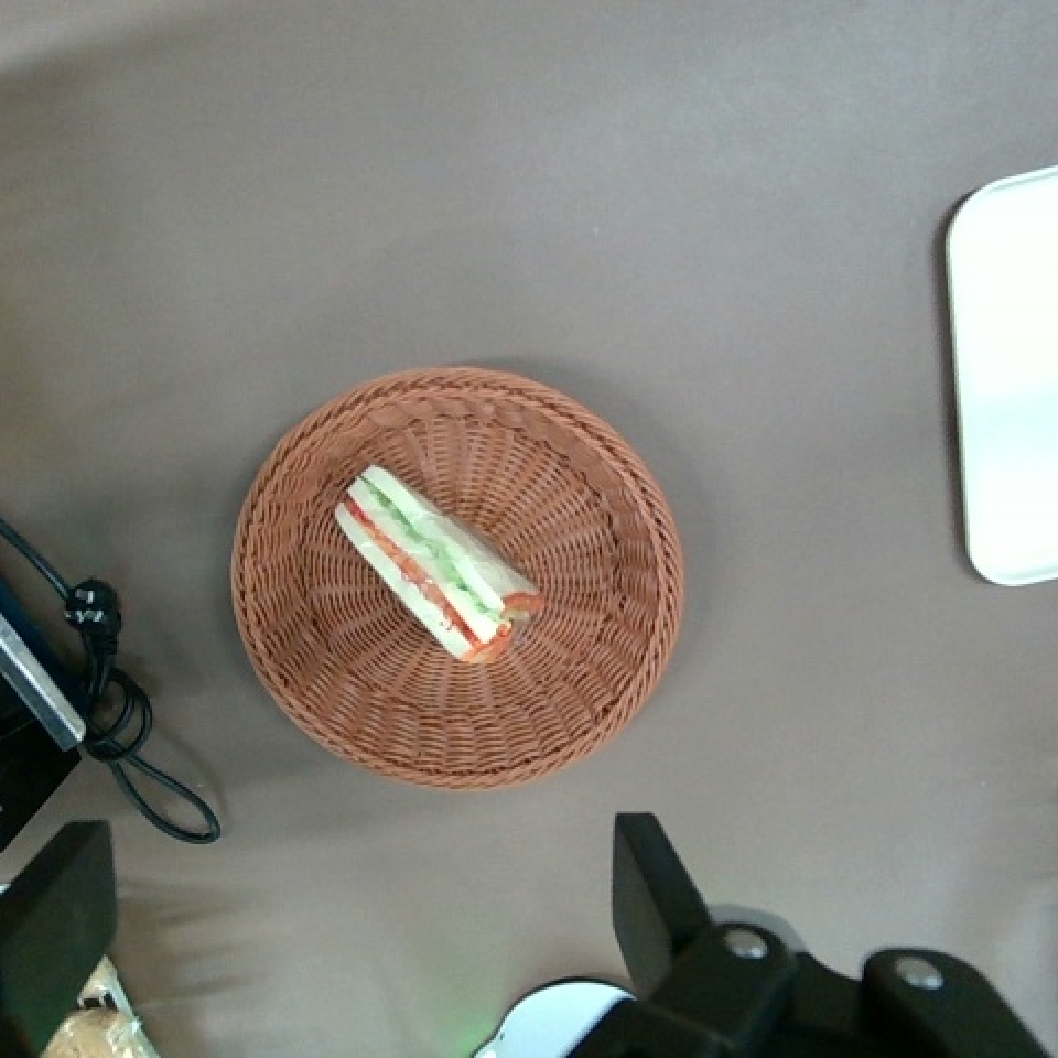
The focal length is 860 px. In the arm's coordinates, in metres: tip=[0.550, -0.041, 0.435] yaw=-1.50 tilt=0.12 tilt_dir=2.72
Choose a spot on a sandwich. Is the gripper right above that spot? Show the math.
Sandwich: at (472, 600)
Going straight down, the gripper lands at: (489, 447)
Error right in the image ≈ -0.007 m
Error up in the image ≈ -0.073 m
Image right, in the arm's axes = (cos(yaw), sin(yaw)) = (cos(-1.50), sin(-1.50)) = (0.071, -0.997)
Image up, in the arm's axes = (-sin(yaw), cos(yaw)) = (0.997, 0.071)
Move = error right × image right + error up × image up = -0.007 × (0.071, -0.997) + (-0.073) × (0.997, 0.071) = (-0.073, 0.002) m
New position = tip + move = (0.550, -0.041) + (-0.073, 0.002) = (0.477, -0.039) m
Distance to move = √((-0.073)² + 0.002²) = 0.073 m
Lined up (within 0.02 m)? 0.073 ≥ 0.02, so no
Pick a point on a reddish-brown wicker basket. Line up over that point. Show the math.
Reddish-brown wicker basket: at (497, 446)
Going straight down, the gripper lands at: (489, 447)
Error right in the image ≈ 0.005 m
Error up in the image ≈ 0.001 m
Image right, in the arm's axes = (cos(yaw), sin(yaw)) = (cos(-1.50), sin(-1.50)) = (0.071, -0.997)
Image up, in the arm's axes = (-sin(yaw), cos(yaw)) = (0.997, 0.071)
Move = error right × image right + error up × image up = 0.005 × (0.071, -0.997) + 0.001 × (0.997, 0.071) = (0.001, -0.005) m
New position = tip + move = (0.550, -0.041) + (0.001, -0.005) = (0.551, -0.046) m
Distance to move = √(0.001² + (-0.005)²) = 0.005 m
Lined up to begin with (within 0.02 m)? 0.005 < 0.02, so yes
